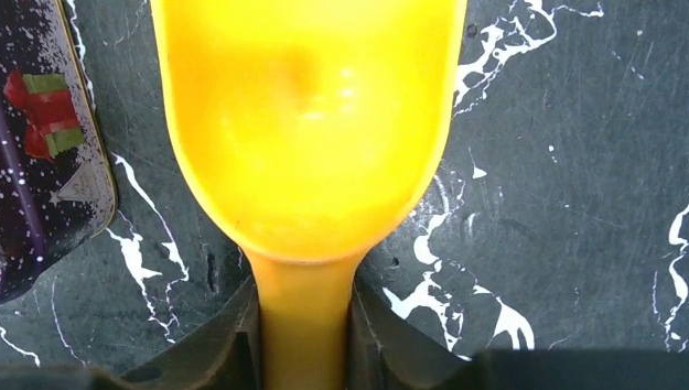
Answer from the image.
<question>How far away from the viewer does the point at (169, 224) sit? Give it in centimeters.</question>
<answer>Approx. 14.4 cm.</answer>
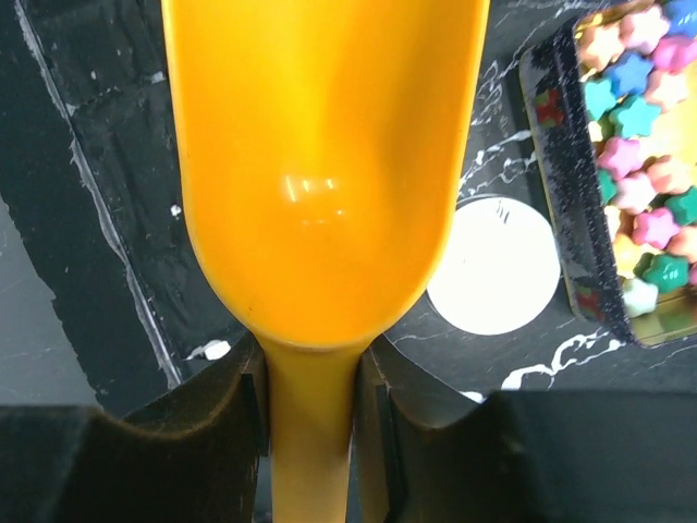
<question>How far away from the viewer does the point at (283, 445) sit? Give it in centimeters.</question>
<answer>Approx. 12.2 cm.</answer>
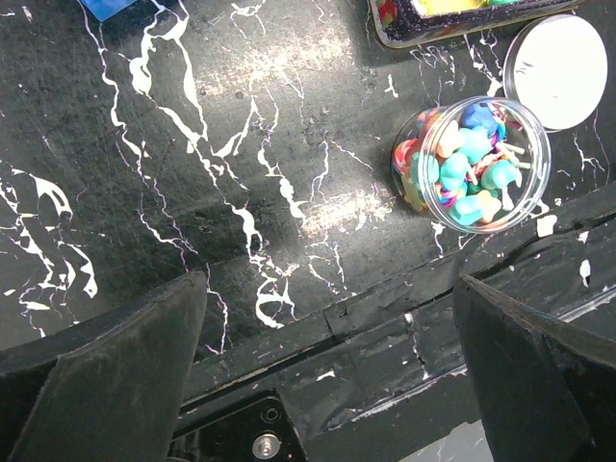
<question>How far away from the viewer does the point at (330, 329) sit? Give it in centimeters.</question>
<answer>Approx. 31.5 cm.</answer>
